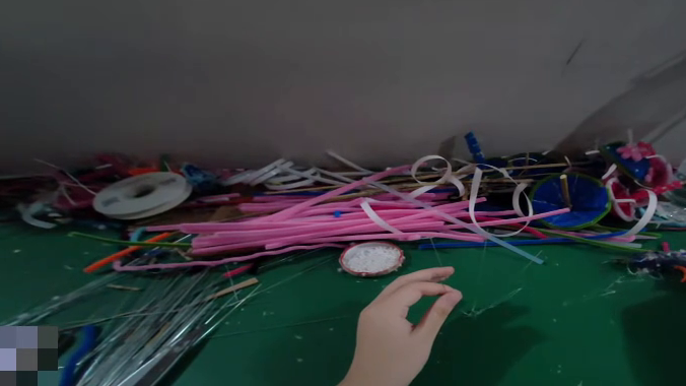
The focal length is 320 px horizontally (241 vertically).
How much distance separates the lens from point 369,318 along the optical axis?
0.225m

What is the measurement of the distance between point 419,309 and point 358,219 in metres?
0.213

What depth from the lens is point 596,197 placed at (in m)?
0.359

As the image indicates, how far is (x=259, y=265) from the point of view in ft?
1.393

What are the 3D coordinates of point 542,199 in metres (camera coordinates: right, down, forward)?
(0.277, 0.002, 0.406)

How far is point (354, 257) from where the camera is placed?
399 millimetres

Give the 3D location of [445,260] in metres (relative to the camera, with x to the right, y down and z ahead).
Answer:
(0.119, 0.106, 0.368)

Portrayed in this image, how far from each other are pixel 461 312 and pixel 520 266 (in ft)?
0.384

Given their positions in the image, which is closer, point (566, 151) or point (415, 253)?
point (415, 253)

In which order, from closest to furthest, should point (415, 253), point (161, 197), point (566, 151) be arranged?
point (415, 253) → point (566, 151) → point (161, 197)

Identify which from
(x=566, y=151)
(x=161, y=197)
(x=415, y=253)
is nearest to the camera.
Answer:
(x=415, y=253)

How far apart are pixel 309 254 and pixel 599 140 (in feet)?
1.655

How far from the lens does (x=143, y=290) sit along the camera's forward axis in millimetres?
425

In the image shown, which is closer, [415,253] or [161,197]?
[415,253]

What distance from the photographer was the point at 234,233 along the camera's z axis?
43.4 cm

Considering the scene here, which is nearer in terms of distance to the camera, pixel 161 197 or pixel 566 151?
pixel 566 151

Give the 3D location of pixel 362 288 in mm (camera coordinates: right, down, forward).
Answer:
(17, 137, 348)

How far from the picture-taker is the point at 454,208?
41.8cm

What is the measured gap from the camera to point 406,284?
0.780 feet

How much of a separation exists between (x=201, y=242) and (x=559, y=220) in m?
0.449

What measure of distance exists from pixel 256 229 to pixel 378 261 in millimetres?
151

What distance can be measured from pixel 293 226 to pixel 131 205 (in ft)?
0.923

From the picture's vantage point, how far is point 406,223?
0.416m
